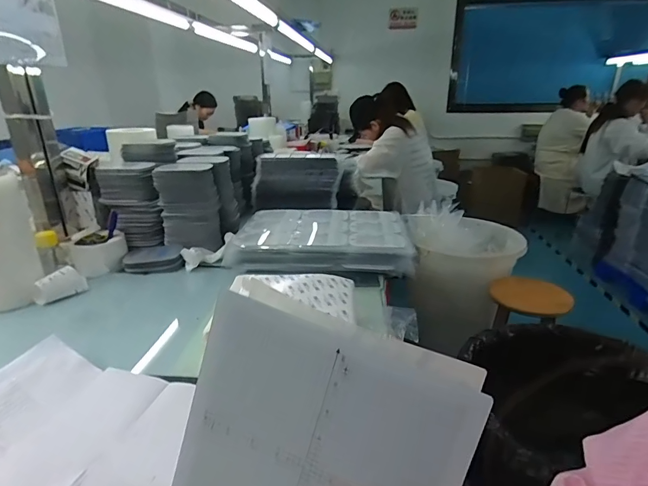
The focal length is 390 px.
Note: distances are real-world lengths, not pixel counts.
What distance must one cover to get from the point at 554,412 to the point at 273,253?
0.881 meters

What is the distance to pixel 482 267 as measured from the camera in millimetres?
1594

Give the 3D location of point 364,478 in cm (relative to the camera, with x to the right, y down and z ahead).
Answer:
(2.5, 14.6, 24.4)

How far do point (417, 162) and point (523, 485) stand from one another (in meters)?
1.786

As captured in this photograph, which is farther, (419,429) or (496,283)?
(496,283)

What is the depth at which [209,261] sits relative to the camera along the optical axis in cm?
95.1

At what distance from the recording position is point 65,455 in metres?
0.438

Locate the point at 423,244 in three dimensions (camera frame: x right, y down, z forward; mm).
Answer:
(426, 7, 1682)

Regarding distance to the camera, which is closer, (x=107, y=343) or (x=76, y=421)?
(x=76, y=421)

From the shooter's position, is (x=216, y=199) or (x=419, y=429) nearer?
(x=419, y=429)

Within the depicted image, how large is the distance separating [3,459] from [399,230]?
2.735 ft

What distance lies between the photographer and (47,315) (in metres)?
0.827

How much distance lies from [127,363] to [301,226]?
51.4cm

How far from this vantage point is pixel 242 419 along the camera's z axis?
0.272 m

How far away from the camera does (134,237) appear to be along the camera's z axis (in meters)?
1.009

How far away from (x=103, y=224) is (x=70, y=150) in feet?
0.626

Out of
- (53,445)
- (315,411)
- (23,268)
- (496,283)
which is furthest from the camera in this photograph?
(496,283)

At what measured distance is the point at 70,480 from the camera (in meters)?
0.409

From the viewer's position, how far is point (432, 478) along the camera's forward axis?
229mm

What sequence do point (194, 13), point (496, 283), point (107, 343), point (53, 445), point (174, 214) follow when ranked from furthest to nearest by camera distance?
point (194, 13) > point (496, 283) > point (174, 214) > point (107, 343) > point (53, 445)

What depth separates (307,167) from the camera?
1.371 metres

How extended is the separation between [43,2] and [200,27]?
1.621 metres

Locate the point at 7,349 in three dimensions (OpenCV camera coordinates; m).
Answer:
(-0.623, 0.209, 0.774)
